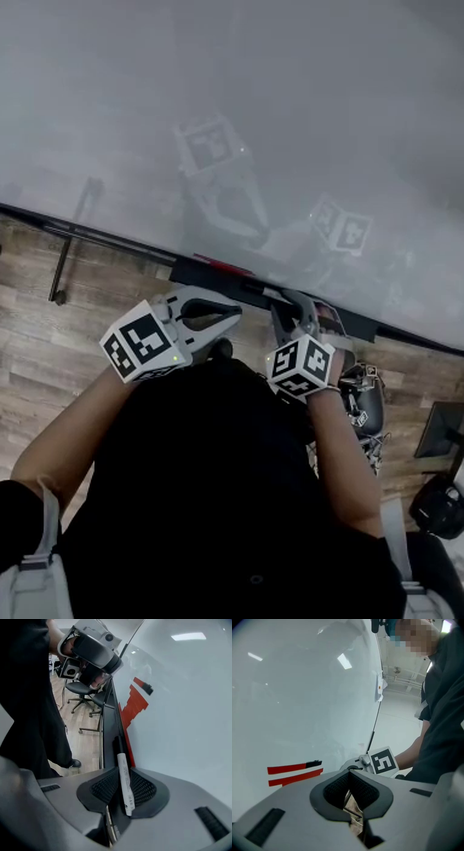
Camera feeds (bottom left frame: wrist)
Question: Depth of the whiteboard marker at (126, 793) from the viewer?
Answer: 9.5 cm.

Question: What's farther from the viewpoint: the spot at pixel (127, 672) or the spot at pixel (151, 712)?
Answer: The spot at pixel (127, 672), it's more distant.

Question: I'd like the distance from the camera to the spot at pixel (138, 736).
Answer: That's 11.2 cm.

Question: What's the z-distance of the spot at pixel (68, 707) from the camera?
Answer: Close to 126.1 cm.

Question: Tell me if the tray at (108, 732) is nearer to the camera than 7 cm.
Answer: no

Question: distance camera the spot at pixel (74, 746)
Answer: That's 90.3 cm.

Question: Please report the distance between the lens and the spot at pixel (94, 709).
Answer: It's about 141.5 cm away.

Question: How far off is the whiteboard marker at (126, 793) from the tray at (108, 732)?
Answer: 13.1 cm

